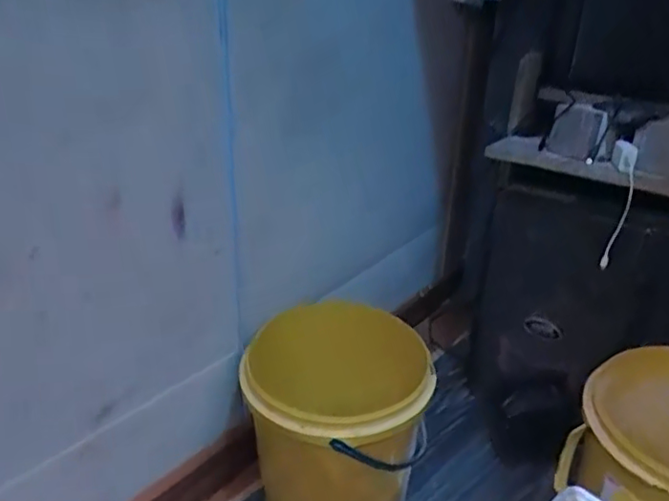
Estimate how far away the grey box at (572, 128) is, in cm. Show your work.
Edges: (589, 104), (565, 157)
Real span: about 8.9 cm
Span in pixels = sqrt((589 - 565)^2 + (157 - 104)^2) = 58 px
Focal length: about 580 px
Depth = focal length * real span / span in pixels = 580 * 8.9 / 58 = 89.0 cm
